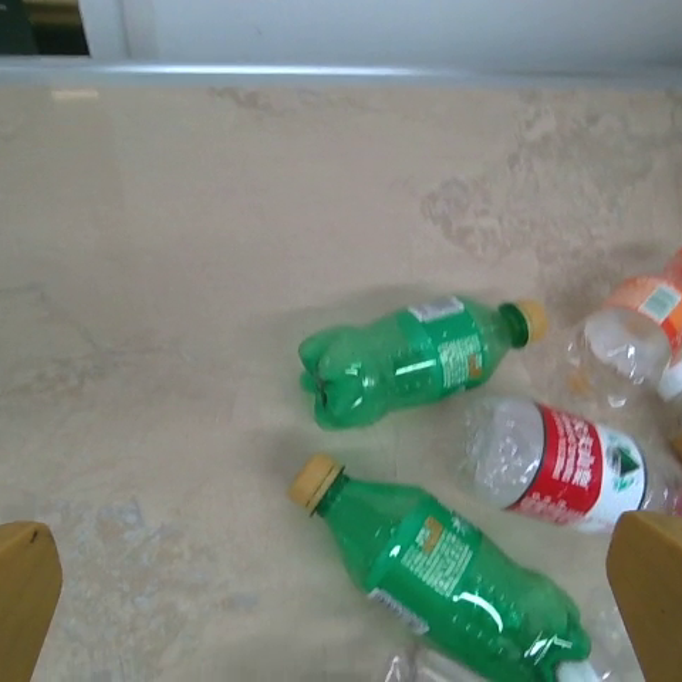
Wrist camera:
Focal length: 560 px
- with the green bottle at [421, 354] as reference, is the yellow cap at [320, 472] up or down in the image
= down
- In this photo, with respect to the green bottle, does the coloured label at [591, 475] appear left or right?
= right
- With the yellow cap at [320, 472] as reference, answer right or left: where is the coloured label in the image?
= right
- Would going 60 millimeters forward leave the gripper's fingertips short of the coloured label? Write 1 for yes and 0 for no.
= 1
